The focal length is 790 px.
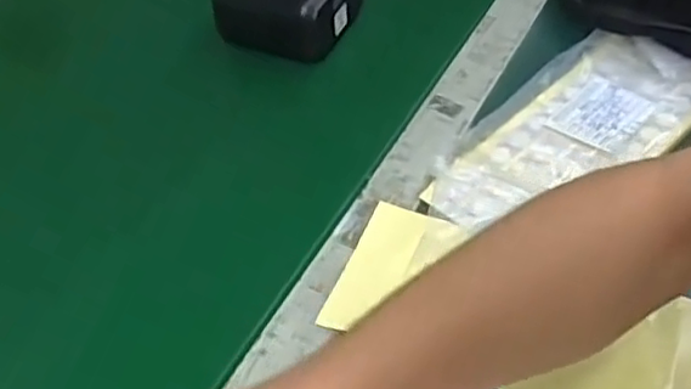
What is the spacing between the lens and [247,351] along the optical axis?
44.8cm

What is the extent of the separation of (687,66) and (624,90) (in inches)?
2.15

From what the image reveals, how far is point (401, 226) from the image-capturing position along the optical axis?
1.595ft

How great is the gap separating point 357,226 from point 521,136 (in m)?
0.128

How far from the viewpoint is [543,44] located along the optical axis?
0.607m

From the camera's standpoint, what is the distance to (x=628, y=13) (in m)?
0.567

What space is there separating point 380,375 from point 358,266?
0.633 feet

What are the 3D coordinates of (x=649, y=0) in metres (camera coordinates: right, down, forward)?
(0.223, -0.142, 0.555)

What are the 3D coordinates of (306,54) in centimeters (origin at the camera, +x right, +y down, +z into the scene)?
(-2.9, -11.0, 61.5)

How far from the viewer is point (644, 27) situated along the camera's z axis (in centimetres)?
54.2

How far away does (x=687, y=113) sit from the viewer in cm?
52.3

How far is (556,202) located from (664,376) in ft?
0.489

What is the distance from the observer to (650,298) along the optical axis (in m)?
0.336

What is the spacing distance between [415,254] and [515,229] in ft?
0.534

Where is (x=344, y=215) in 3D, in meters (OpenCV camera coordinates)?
(0.000, 0.013, 0.501)

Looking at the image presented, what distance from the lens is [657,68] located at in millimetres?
550

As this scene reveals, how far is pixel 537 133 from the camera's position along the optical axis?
522 mm
